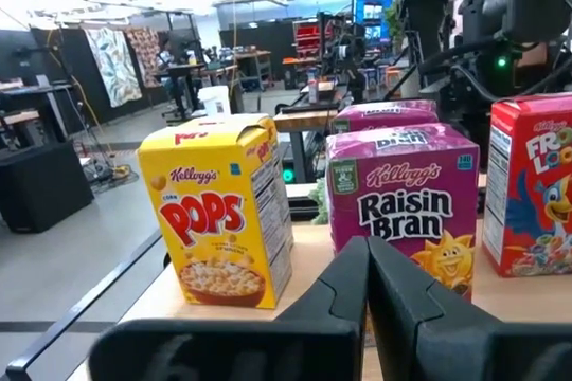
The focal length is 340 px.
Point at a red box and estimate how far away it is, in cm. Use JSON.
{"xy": [562, 133], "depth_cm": 20.9}
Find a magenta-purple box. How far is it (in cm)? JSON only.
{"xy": [403, 168], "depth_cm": 16.3}
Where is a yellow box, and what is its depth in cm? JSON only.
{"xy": [210, 162], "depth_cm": 20.7}
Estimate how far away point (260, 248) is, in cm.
22.6
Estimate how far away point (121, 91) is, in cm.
475.8
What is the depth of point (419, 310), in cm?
6.2
